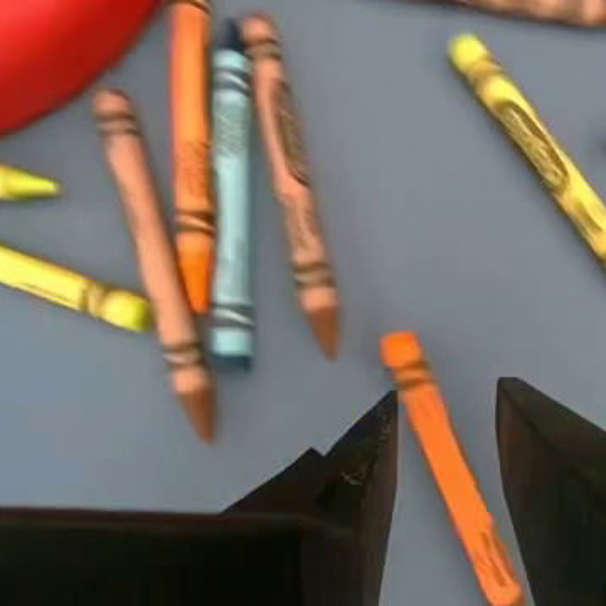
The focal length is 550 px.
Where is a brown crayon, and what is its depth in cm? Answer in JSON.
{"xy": [118, 127], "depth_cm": 13.4}
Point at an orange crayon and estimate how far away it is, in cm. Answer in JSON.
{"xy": [403, 354], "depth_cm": 13.4}
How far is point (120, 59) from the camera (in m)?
0.142
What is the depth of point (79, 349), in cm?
13.3
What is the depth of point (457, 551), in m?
0.133
